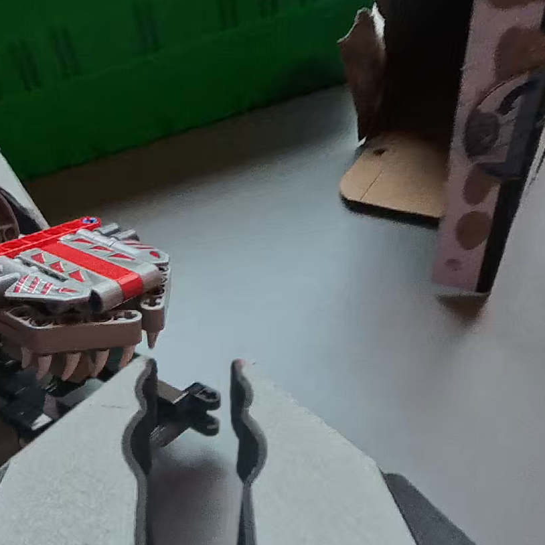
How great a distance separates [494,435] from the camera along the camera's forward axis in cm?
19.6

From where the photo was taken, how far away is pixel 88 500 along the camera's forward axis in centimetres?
7.8

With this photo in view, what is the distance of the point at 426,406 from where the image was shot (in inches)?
8.16

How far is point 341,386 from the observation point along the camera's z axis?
8.54 inches

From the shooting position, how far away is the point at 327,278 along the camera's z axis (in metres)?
0.266

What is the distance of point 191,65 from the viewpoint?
354 mm

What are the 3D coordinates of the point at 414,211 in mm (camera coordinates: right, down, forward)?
(65, -22, 290)

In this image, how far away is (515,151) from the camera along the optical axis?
0.213 meters

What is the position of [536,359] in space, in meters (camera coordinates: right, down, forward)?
(0.099, 0.038, 0.221)

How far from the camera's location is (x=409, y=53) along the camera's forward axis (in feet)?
1.149

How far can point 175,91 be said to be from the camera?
36.0cm
